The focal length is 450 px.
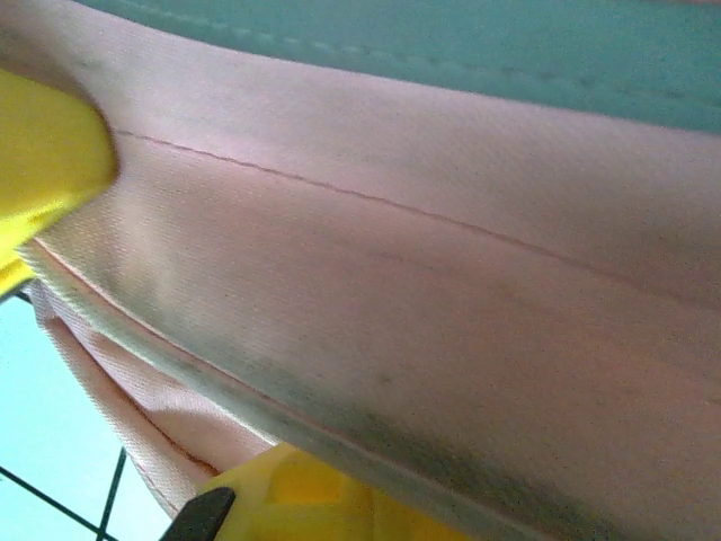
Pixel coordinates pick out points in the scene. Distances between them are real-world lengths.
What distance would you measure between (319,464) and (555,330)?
2.33 inches

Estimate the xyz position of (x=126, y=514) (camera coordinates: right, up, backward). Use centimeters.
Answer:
(-11.5, -11.8, -21.7)

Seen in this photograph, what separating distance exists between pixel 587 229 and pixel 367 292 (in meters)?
0.05

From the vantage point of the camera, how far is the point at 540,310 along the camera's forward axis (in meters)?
0.10

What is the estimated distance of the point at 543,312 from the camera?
0.10 meters

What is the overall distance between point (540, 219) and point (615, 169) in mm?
20

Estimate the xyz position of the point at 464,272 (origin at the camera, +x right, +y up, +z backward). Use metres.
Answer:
(0.025, 0.001, -0.105)

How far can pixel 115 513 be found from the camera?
21.9cm

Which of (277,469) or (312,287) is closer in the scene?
(277,469)

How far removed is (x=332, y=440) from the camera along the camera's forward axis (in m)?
0.08

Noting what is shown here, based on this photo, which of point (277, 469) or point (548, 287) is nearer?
point (277, 469)

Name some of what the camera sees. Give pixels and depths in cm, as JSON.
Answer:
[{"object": "student bag", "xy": [428, 283], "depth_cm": 10.5}]

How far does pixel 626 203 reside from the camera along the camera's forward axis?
100mm

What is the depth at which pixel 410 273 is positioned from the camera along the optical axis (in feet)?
0.35

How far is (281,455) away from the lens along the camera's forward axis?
0.07 metres

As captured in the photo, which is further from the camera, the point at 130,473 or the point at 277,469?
the point at 130,473

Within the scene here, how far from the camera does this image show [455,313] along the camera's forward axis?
10.2 centimetres

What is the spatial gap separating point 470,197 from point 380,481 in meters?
0.07
